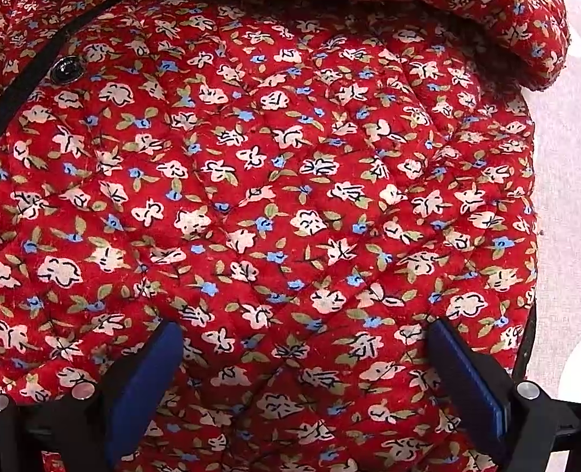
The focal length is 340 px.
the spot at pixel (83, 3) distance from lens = 224 millimeters
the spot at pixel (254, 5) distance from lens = 246 millimeters
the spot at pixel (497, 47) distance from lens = 223 millimeters
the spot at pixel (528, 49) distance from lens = 184 millimeters
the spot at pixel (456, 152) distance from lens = 225 millimeters
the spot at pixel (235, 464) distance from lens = 177 millimeters
